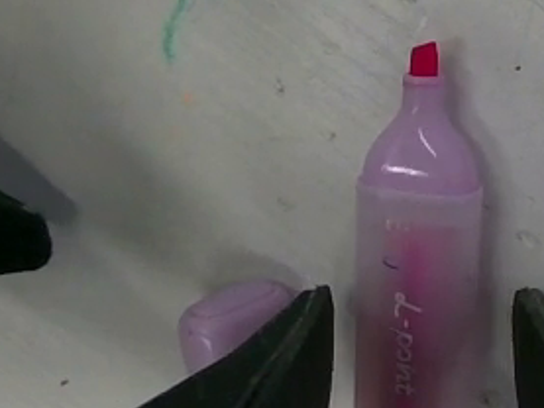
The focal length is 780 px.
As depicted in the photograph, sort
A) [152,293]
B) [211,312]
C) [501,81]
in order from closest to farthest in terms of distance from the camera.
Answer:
[501,81], [211,312], [152,293]

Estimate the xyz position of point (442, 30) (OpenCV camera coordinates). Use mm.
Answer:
(31, -32, 137)

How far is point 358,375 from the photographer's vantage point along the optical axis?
15.6cm

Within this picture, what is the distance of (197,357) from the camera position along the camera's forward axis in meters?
0.155

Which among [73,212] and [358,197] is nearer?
[358,197]

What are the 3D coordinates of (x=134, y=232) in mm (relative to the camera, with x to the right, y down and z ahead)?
(-29, 6, 179)

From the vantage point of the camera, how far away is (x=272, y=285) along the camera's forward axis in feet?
0.539

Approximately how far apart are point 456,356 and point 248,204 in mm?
53

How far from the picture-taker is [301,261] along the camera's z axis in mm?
163

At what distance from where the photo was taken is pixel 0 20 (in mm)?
177

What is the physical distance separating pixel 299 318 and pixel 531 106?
5.6 cm

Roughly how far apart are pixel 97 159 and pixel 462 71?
83mm

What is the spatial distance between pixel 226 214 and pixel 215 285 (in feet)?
0.055

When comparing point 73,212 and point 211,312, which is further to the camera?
point 73,212

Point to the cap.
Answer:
[236,326]

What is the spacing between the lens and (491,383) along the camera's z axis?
154 millimetres

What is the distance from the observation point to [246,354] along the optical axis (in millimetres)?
112

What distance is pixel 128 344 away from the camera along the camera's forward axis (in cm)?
18.8
